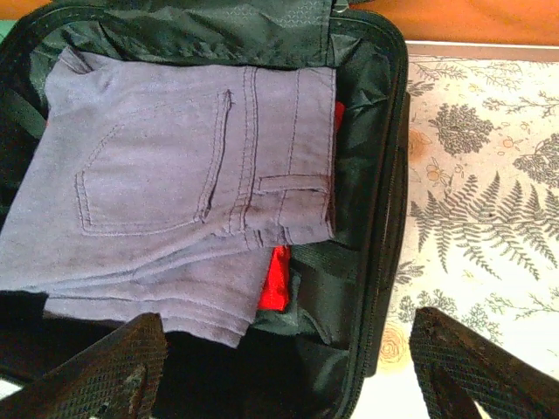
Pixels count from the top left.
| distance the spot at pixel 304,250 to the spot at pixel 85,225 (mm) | 180 |
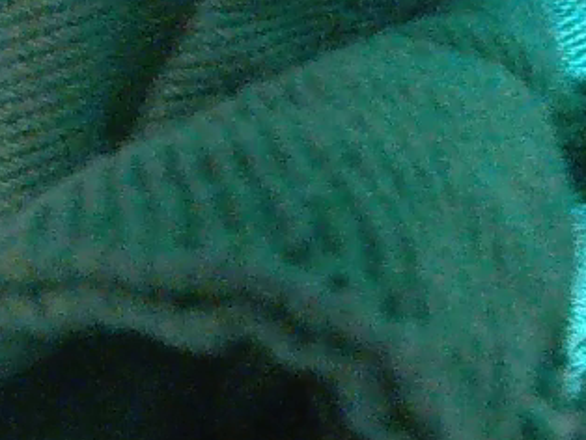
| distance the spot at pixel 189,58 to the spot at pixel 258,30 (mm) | 7 |
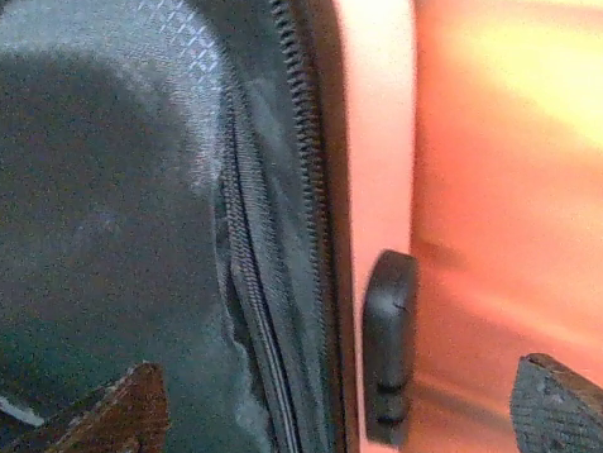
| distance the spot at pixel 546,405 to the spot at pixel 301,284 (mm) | 70 |
